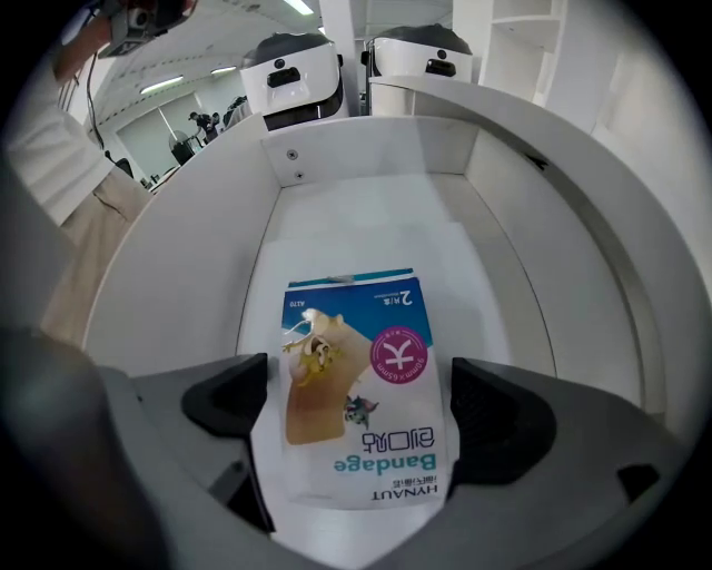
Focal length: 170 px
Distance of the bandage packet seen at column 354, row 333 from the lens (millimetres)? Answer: 90 mm from the camera.
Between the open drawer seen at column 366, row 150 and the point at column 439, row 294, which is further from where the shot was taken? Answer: Farther: the open drawer seen at column 366, row 150
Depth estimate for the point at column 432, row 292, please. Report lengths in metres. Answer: Looks like 0.123 m.
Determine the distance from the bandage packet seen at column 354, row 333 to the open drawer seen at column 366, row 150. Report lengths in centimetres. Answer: The distance is about 22.4 cm.
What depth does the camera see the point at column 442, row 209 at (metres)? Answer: About 0.176 m from the camera.
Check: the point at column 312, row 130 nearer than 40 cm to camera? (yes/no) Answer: yes
